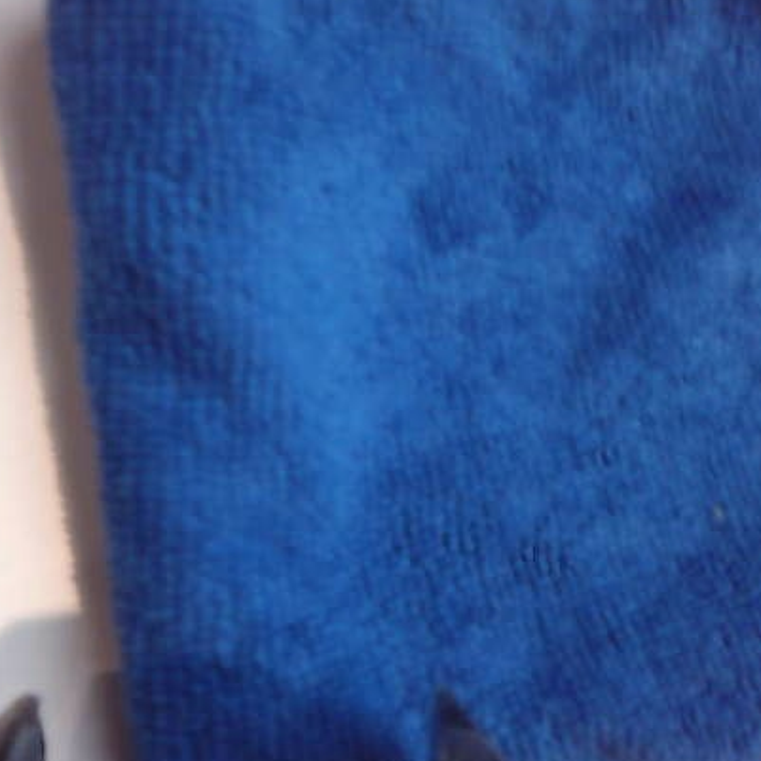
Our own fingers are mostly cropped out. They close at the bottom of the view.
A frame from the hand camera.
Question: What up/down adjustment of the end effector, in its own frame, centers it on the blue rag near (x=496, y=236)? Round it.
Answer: up by 3 centimetres

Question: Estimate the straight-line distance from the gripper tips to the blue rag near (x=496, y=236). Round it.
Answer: 8 centimetres

